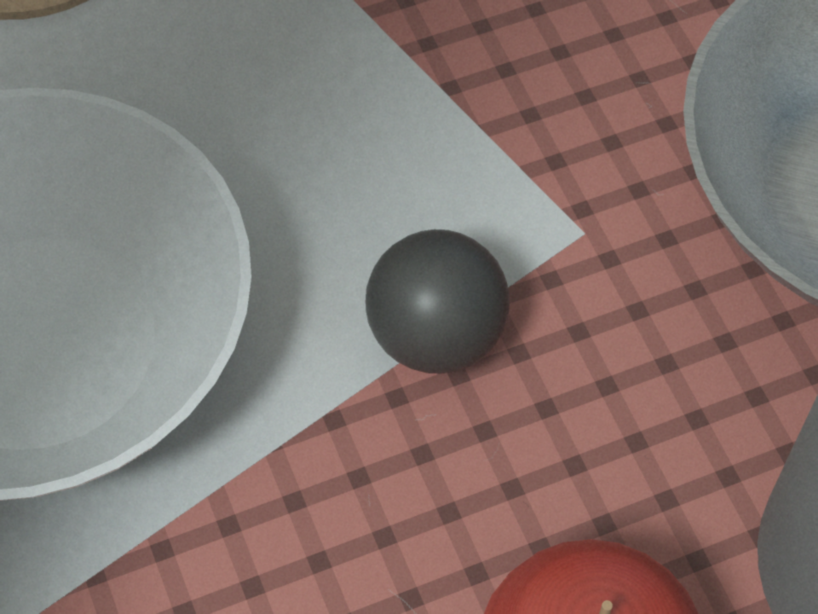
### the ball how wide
about 4.2 centimeters

